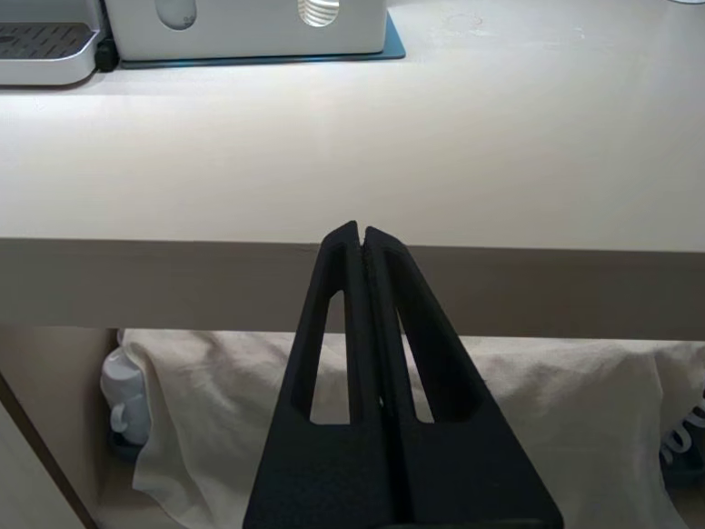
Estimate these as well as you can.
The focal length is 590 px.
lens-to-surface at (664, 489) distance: 762 mm
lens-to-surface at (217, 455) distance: 748 mm
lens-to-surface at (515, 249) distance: 403 mm
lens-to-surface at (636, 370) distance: 699 mm
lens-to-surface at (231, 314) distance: 446 mm
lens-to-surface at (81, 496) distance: 696 mm
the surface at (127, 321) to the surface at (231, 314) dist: 85 mm
